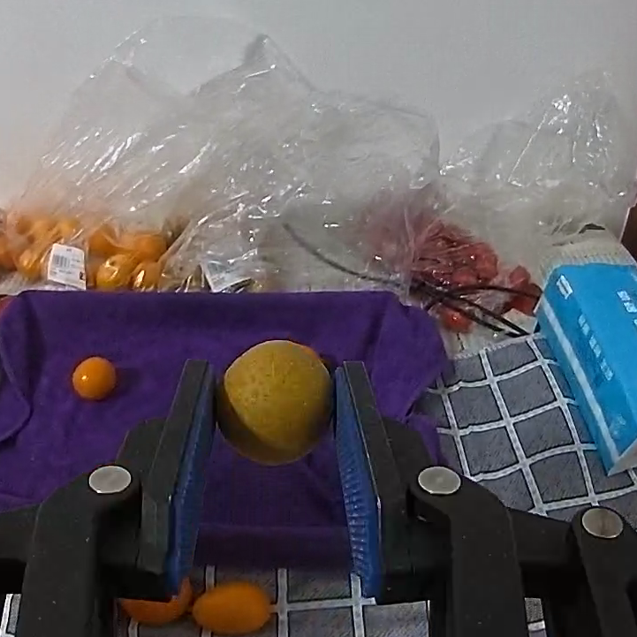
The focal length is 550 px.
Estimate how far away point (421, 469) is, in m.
0.079
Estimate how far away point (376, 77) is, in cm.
50.4
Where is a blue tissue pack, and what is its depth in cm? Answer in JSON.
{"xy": [634, 377], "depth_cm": 28.9}
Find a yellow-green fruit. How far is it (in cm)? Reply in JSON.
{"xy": [276, 393], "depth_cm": 10.7}
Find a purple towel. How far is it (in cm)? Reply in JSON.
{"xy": [50, 445], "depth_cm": 35.1}
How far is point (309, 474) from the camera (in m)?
0.328
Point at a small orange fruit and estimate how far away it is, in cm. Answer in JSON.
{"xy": [94, 377], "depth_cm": 37.7}
